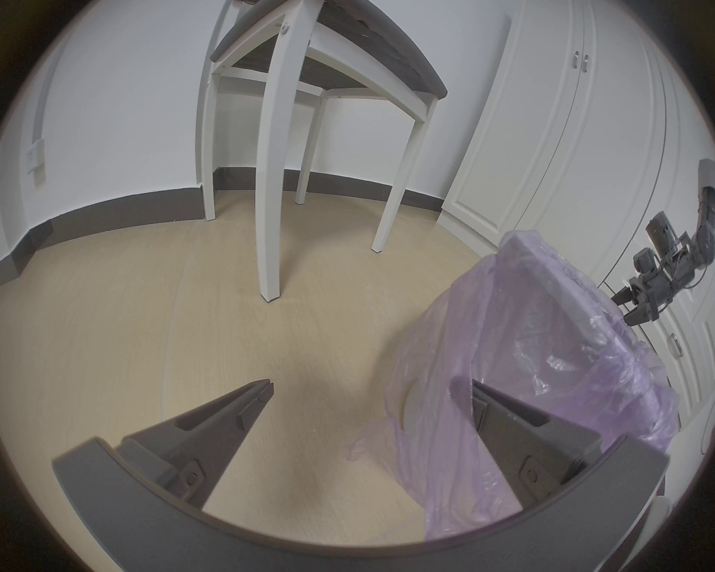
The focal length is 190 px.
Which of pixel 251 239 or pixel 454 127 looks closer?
pixel 251 239

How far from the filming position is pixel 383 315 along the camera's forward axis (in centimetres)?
36.5

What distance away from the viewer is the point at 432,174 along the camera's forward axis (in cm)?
99.9

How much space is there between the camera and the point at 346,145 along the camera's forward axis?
72.6 centimetres

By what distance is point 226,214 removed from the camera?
0.495 metres

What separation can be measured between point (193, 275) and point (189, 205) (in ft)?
0.874

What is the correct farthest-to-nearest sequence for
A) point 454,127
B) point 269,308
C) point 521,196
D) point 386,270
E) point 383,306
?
point 454,127, point 521,196, point 386,270, point 383,306, point 269,308

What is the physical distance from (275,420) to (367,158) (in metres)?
0.985

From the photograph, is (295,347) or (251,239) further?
(251,239)

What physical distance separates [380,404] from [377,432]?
0.037 m

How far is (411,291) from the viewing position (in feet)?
1.469

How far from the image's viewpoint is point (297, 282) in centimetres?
36.6

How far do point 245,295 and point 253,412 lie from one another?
0.277 m

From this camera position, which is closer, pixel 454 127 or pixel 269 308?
pixel 269 308

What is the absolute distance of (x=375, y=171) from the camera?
34.12 inches

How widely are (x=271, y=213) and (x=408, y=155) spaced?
348mm

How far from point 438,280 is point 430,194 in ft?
2.755

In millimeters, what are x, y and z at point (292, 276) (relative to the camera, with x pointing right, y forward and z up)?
(-127, 376, 20)

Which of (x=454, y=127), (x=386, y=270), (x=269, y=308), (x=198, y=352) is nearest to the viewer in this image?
(x=198, y=352)

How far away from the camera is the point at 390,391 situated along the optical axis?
0.813 feet

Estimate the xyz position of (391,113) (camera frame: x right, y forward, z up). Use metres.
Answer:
(0.156, 0.680, 0.779)

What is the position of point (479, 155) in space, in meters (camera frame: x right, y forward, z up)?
(0.569, 0.687, 0.607)

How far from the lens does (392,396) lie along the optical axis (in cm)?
24.5
